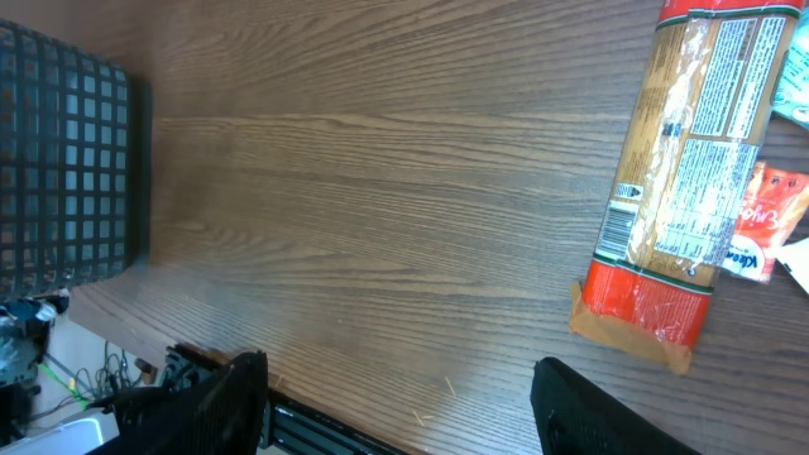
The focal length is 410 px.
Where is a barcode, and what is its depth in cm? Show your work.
Pixel: (616, 228)
Opposite edges: (609, 256), (623, 202)
Span in pixels = sqrt((623 - 609)**2 + (256 - 202)**2) = 56 px
Physical span ~ 4.2 cm
Depth = focal length * physical span / span in pixels = 410 * 4.2 / 56 = 30.8 cm
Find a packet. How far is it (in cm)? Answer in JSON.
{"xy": [689, 178], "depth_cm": 28.0}
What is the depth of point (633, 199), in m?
0.304
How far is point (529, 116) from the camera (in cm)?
37.6
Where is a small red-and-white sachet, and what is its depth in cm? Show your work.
Pixel: (765, 220)
Opposite edges: (750, 280), (786, 170)
Span in pixels = sqrt((786 - 750)**2 + (280 - 170)**2) = 116 px
Physical span ~ 7.5 cm
Depth = focal length * physical span / span in pixels = 410 * 7.5 / 116 = 26.5 cm
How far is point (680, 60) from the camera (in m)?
0.285
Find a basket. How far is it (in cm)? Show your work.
Pixel: (63, 166)
Opposite edges: (75, 47), (75, 285)
Span in pixels = 285 - 47 = 238 px
Physical span ~ 35.1 cm
Depth = focal length * physical span / span in pixels = 410 * 35.1 / 238 = 60.5 cm
